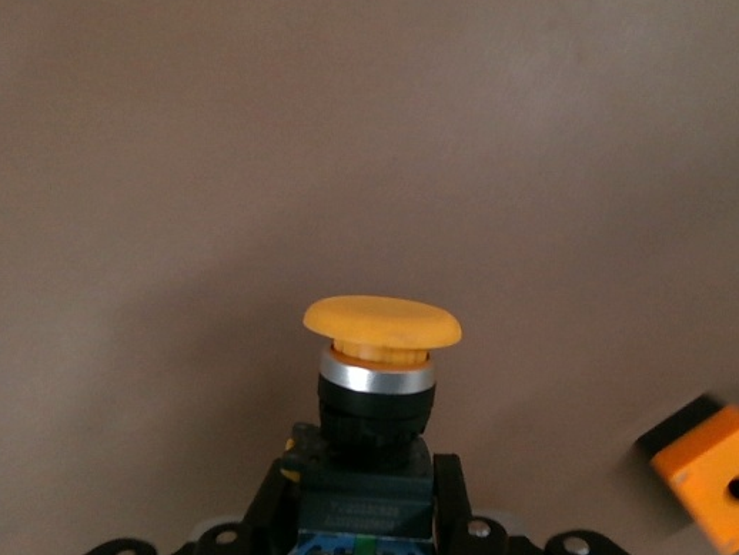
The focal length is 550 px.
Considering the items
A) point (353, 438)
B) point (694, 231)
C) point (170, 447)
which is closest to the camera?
point (353, 438)

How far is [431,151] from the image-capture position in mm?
422

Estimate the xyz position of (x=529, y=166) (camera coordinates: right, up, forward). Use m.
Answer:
(0.123, 0.085, 0.418)

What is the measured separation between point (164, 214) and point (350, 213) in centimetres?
14.6

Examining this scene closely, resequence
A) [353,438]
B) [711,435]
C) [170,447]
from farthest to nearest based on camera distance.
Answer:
[170,447] → [711,435] → [353,438]

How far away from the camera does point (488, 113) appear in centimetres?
41.5

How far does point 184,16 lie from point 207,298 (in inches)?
8.46

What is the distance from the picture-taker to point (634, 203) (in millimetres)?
416

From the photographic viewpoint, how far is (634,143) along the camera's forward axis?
410mm

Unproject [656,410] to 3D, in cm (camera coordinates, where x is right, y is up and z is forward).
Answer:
(23.5, -10.8, 43.5)

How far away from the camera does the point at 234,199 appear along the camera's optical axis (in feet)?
1.43

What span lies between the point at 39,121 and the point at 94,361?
0.19 metres

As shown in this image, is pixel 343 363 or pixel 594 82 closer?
pixel 343 363

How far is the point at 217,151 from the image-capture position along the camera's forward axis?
433 millimetres

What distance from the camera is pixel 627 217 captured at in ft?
1.37

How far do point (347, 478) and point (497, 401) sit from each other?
33.0 cm

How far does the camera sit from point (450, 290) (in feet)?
1.42

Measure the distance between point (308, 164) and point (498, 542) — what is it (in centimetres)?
35.5

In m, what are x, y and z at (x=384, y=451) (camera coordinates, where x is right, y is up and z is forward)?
(0.004, -0.044, 0.138)

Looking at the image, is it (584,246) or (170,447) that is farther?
(170,447)

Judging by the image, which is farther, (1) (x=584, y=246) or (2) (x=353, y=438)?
(1) (x=584, y=246)

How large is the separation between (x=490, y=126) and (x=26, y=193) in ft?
1.20

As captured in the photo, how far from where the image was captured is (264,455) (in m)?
0.46
